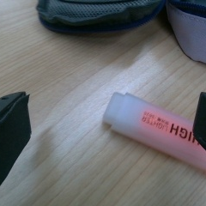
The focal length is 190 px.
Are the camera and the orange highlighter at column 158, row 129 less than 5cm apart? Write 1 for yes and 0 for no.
0
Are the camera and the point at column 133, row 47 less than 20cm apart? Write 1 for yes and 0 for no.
1
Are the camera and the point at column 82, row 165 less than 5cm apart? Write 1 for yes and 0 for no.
0
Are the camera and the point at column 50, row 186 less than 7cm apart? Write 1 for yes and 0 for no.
0
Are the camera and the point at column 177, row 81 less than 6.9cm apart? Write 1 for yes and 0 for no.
0
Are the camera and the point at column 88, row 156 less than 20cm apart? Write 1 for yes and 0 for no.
1
